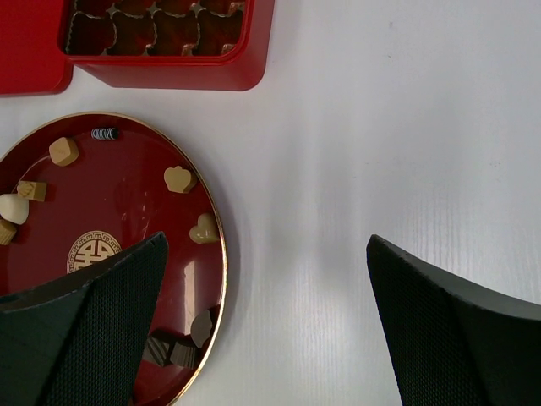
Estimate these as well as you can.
left/right shift for the red plate at [112, 192]:
left by 160 mm
claw tip to the lid at [35, 67] distance:
392 mm
gripper advance to level with the red plate at [112, 192]:
140 mm
